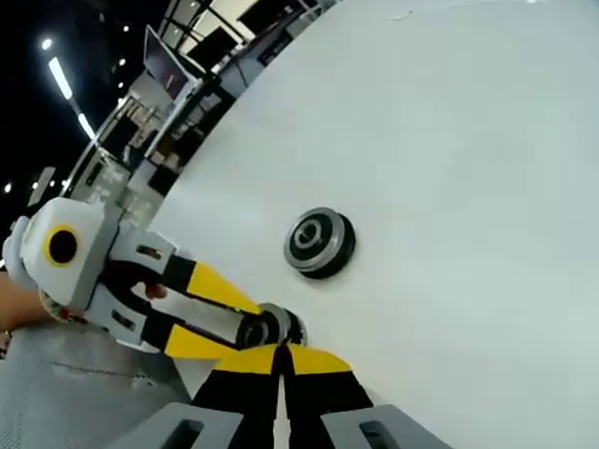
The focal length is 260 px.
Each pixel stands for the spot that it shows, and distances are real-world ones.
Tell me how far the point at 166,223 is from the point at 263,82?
0.393 metres

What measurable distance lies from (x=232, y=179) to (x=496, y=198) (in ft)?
0.988

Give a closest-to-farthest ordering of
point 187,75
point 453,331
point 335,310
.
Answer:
1. point 453,331
2. point 335,310
3. point 187,75

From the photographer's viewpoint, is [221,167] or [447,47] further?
[221,167]

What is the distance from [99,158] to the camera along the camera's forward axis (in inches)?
141.58

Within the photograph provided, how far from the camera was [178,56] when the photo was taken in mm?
506

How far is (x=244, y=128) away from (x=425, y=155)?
347mm

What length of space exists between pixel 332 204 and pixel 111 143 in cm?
347.9

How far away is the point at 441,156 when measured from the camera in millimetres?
145

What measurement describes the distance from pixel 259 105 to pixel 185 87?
0.349m

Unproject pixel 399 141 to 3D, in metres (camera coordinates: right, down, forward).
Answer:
(0.076, -0.062, 0.176)

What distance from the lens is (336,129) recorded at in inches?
9.35

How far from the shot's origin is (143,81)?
11.367 ft

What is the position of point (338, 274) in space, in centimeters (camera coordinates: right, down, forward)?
(2.4, 3.0, 15.2)

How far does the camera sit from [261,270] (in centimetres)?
19.8

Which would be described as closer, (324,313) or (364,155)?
(324,313)

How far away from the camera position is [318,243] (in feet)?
0.479

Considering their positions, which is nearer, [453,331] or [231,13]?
[453,331]

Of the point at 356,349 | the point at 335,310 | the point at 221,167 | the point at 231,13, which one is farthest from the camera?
the point at 231,13

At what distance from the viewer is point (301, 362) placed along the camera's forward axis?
8.6 centimetres

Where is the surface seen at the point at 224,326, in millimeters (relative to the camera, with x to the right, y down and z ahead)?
(-60, 83, 189)

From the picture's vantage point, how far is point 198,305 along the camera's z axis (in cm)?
22.5

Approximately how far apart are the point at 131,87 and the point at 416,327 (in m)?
5.173
